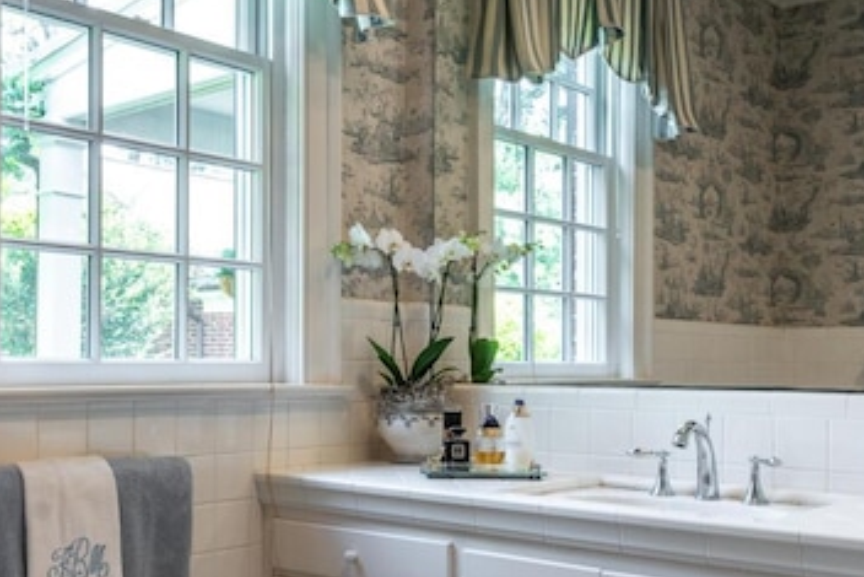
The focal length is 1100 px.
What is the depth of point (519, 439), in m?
2.709
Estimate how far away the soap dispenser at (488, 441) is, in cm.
268.6
